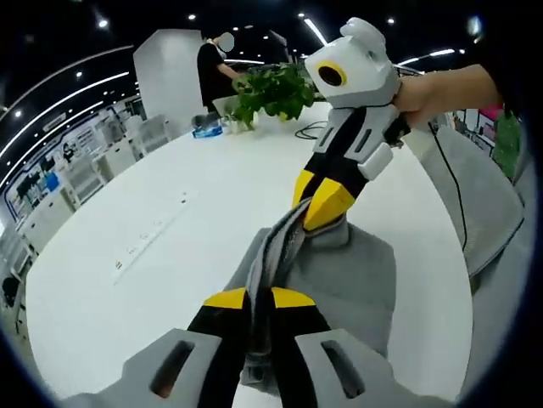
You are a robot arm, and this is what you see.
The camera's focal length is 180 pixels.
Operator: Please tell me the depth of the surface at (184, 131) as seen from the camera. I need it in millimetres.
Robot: ~2473 millimetres
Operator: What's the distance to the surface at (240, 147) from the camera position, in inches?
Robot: ~24 inches
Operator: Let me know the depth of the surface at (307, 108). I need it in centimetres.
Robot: ~120 centimetres
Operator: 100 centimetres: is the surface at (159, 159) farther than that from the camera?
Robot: nope
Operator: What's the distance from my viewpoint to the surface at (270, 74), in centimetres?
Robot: ~53 centimetres
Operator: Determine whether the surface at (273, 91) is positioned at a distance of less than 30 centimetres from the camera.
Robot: nope
